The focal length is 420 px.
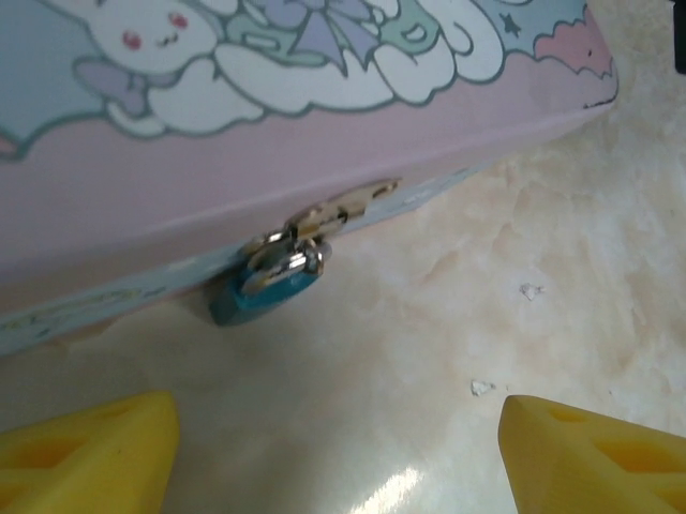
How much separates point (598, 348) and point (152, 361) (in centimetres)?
18.6

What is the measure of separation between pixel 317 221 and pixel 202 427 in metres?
0.07

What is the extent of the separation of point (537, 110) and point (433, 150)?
3.2 centimetres

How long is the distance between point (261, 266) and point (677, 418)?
8.94 inches

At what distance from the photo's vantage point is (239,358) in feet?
0.38

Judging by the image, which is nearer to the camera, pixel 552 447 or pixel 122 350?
pixel 552 447

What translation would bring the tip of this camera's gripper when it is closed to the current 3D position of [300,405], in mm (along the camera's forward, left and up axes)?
(28, 11, -8)

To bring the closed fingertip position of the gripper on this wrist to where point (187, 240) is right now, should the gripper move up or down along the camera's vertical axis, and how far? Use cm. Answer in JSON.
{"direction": "up", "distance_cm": 3.7}

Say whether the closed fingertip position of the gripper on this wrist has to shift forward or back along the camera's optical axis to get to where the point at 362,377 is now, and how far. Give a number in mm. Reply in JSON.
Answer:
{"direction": "forward", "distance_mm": 39}

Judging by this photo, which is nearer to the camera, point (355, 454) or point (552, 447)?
point (552, 447)

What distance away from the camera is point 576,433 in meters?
0.07

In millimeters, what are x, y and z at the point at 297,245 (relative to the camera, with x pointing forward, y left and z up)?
(86, 8, 3)

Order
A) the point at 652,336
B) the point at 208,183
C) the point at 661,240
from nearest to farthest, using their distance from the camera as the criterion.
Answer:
the point at 208,183, the point at 652,336, the point at 661,240

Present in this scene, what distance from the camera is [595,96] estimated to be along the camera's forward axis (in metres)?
0.10

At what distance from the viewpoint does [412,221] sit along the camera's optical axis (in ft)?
0.52

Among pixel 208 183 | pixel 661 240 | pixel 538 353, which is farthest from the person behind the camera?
pixel 661 240

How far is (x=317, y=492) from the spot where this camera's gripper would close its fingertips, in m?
0.04

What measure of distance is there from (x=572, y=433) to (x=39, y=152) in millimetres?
86

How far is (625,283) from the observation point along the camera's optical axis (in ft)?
0.70

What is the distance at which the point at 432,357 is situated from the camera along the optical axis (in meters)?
0.15

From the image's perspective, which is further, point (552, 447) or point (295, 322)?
point (295, 322)

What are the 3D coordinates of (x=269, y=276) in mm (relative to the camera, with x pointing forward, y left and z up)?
(89, 14, -3)

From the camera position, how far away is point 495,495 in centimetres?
14.4

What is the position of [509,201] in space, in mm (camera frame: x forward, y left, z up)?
(188, -78, 26)

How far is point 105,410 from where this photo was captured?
81 millimetres

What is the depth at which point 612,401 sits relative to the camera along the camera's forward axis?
0.605 feet

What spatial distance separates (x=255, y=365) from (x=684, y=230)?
0.919 feet
